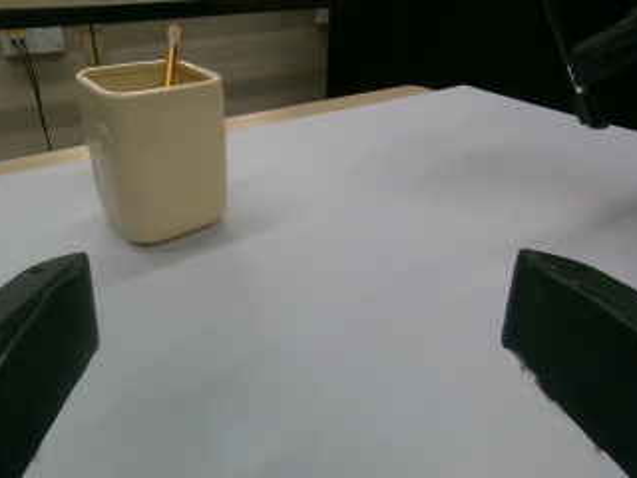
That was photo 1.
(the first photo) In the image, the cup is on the left.
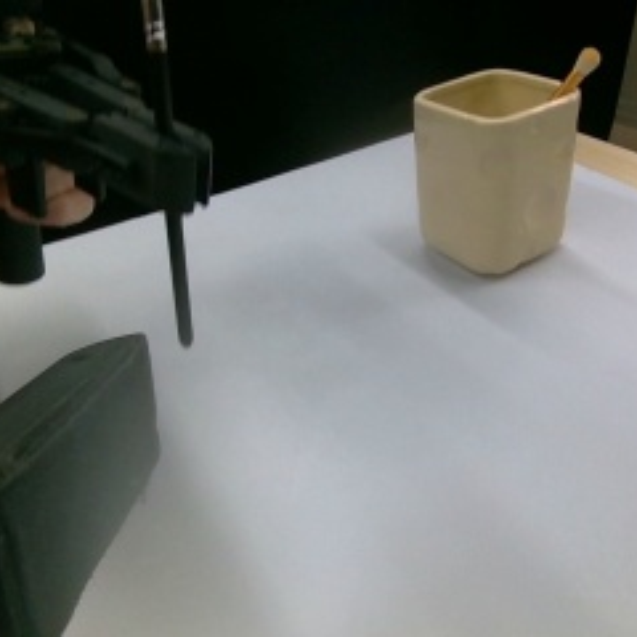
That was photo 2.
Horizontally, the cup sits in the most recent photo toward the right.
